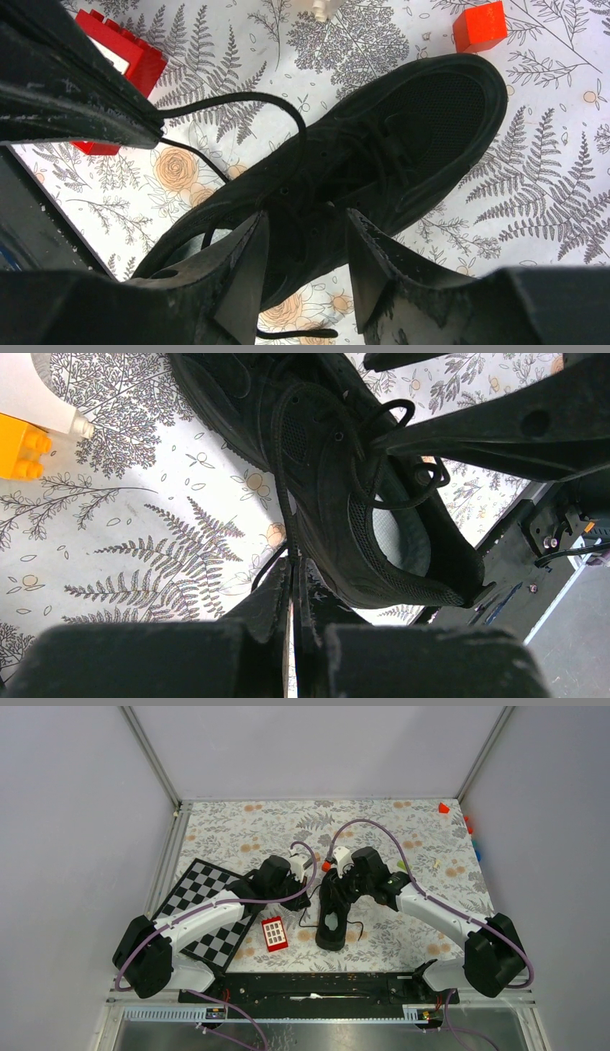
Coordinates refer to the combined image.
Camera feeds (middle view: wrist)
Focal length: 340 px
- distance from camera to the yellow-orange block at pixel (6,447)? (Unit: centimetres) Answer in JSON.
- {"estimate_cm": 17.0}
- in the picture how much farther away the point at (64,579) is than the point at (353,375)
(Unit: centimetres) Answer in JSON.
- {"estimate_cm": 2.8}
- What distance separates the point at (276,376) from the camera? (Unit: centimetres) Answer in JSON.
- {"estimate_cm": 17.5}
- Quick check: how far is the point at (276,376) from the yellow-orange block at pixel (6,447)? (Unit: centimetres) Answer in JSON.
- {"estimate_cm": 14.5}
